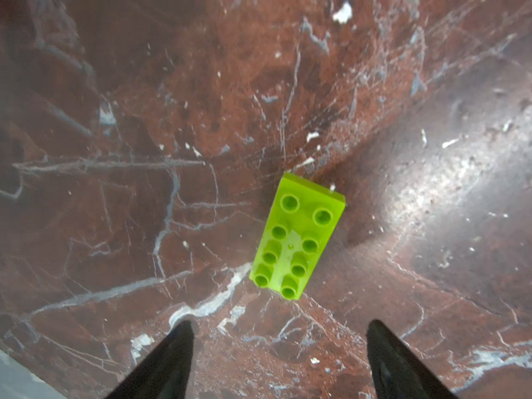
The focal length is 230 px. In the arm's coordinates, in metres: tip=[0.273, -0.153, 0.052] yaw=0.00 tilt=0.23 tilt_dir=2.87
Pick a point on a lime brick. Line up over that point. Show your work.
Lime brick: pixel (296, 236)
Where the gripper would land: (292, 281)
Error right in the image ~ 0.001 m
Error up in the image ~ 0.024 m
Image right, in the arm's axes = (cos(yaw), sin(yaw)) = (cos(0.00), sin(0.00)) = (1.000, 0.000)
Image up, in the arm's axes = (-sin(yaw), cos(yaw)) = (0.000, 1.000)
Move = error right * image right + error up * image up = 0.001 * (1.000, 0.000) + 0.024 * (0.000, 1.000) = (0.001, 0.024) m
New position = tip + move = (0.273, -0.153) + (0.001, 0.024) = (0.274, -0.129) m
Length of the move = sqrt(0.001**2 + 0.024**2) = 0.024 m
Lined up to begin with (within 0.02 m)? 0.024 >= 0.02, so no
